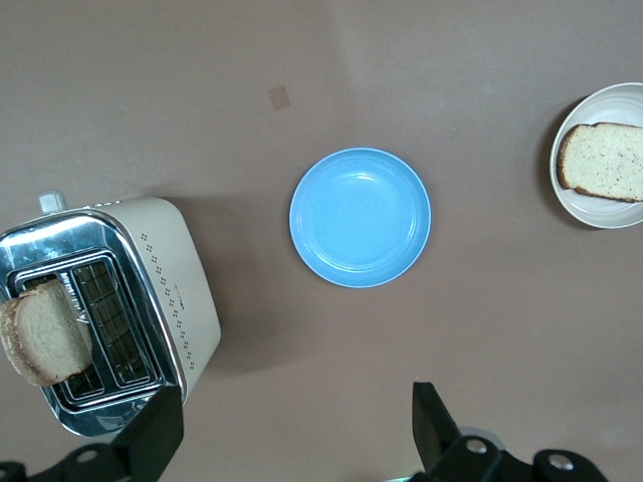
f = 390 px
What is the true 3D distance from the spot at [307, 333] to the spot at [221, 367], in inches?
Around 5.8 inches.
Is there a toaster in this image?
Yep.
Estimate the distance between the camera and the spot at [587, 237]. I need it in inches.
Around 22.9 inches.
